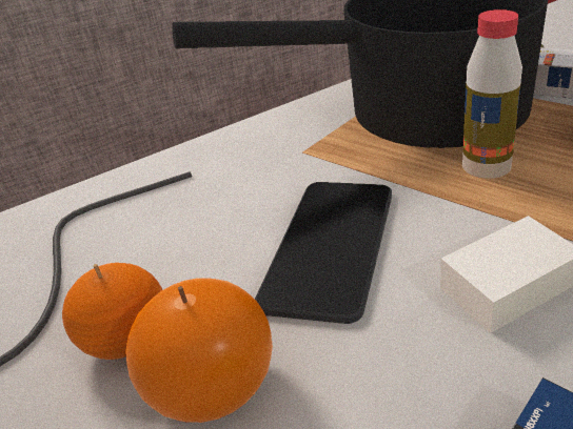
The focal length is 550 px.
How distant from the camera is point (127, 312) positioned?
13.58 inches

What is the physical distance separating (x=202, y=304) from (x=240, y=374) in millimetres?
42

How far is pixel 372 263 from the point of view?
0.40 meters

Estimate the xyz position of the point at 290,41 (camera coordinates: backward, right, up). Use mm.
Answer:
(-506, 4, 159)

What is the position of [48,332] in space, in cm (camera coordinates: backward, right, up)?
(-40.7, -16.6, -8.3)

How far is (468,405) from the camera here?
30.5 cm

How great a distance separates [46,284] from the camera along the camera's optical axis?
0.45 meters

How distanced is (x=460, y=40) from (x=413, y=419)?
32.0 cm

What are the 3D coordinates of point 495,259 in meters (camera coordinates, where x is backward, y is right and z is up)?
(-0.356, 0.139, -0.030)

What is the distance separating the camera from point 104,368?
1.218 ft

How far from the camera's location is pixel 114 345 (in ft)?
1.14

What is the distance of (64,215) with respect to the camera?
0.53 metres

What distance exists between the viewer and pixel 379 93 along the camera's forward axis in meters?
0.53

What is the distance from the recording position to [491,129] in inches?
17.74
